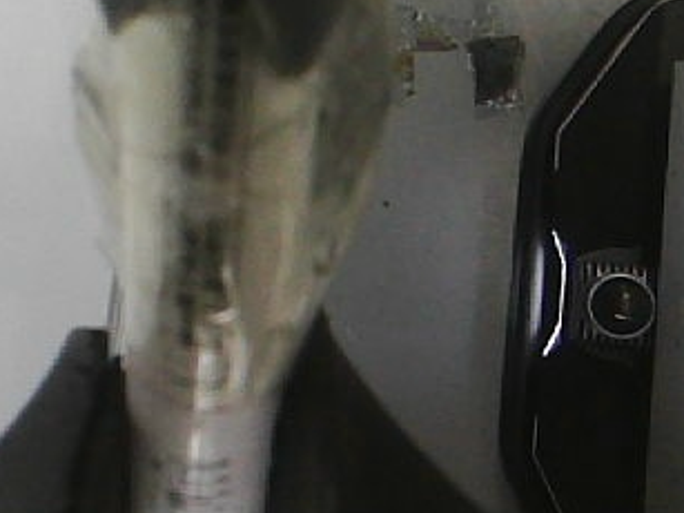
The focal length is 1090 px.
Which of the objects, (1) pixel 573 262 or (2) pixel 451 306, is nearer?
(1) pixel 573 262

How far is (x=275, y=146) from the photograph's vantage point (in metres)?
0.09

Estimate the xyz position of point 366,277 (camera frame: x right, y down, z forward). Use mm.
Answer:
(23, 20, 1056)

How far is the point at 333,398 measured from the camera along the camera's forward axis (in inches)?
4.02

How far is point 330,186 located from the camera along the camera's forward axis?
98mm

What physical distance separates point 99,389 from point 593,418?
2.803 feet

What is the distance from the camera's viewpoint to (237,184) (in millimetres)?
88

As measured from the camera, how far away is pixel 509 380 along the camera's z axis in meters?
1.03

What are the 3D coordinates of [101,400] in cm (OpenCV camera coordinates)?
(-2.2, 1.4, 10.2)

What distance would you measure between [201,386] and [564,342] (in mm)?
868

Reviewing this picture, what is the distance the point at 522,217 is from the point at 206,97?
96.0cm

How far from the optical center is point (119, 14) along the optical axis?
0.263ft

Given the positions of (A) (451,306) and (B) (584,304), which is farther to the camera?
(A) (451,306)

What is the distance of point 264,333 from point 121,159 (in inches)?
0.81

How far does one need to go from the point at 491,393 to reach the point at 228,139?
986 mm

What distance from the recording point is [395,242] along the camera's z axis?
3.460ft

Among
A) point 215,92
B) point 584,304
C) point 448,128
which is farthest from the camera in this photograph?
point 448,128

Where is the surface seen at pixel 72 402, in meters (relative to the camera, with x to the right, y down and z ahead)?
(-0.025, 0.014, 0.100)

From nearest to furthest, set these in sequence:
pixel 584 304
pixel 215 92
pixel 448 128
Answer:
pixel 215 92
pixel 584 304
pixel 448 128

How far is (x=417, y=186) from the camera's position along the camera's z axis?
1.05m

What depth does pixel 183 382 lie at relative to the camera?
0.10 meters

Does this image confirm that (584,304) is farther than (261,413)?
Yes
